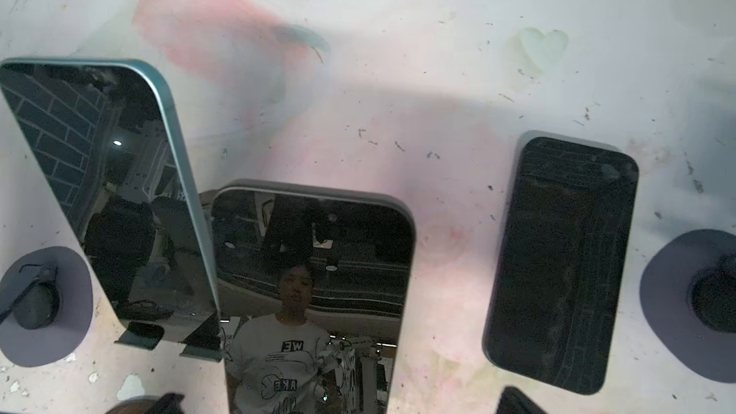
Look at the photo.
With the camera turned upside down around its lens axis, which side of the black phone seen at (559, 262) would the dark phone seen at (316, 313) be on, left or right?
right
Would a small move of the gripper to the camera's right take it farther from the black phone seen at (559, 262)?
no
